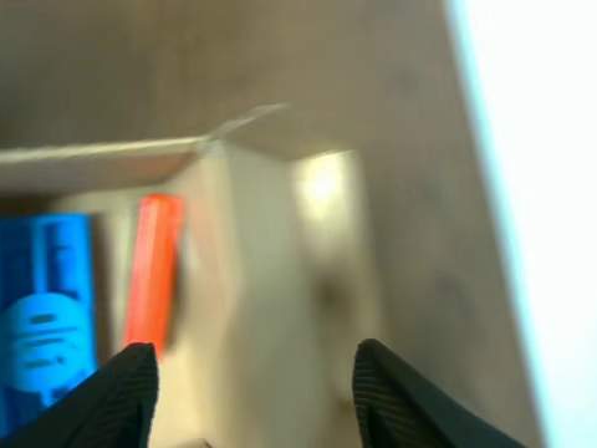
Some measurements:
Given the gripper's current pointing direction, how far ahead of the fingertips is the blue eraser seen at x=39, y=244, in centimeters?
Close to 13.6 cm.
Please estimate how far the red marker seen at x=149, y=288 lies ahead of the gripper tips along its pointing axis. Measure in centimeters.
The red marker seen at x=149, y=288: 13.5 cm.
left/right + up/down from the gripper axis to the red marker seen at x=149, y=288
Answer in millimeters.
To center the red marker seen at x=149, y=288 on the tool axis, the gripper moves 63 mm to the left and 67 mm down.
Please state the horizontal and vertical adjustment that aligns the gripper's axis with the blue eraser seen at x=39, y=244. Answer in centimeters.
The gripper should go 12.6 cm to the left and 3.8 cm down.
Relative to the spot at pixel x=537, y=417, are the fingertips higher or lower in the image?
In the image, the fingertips appear higher than the spot at pixel x=537, y=417.
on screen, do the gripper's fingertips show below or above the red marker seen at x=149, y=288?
In the image, the gripper's fingertips are below the red marker seen at x=149, y=288.
